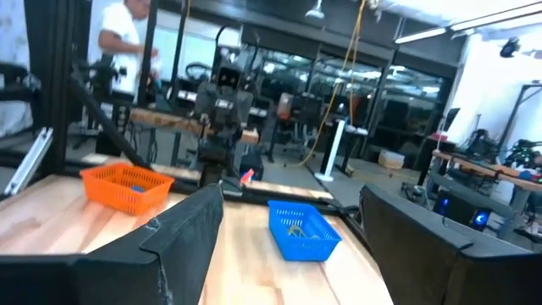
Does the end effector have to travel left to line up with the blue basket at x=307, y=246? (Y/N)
N.
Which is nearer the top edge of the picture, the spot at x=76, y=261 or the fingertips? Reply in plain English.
The fingertips are nearer the top of the picture than the spot at x=76, y=261.
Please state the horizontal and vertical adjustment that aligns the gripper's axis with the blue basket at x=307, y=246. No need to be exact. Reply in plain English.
In the gripper's own frame, pointing the fingers straight at the blue basket at x=307, y=246 calls for a shift of 6 cm to the right and 29 cm down.
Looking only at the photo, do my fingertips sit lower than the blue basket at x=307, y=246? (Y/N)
N.
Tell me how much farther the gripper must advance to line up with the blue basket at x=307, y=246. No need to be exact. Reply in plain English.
Counting only the direction the gripper points, the blue basket at x=307, y=246 is ahead of the jaw tips by 32 cm.
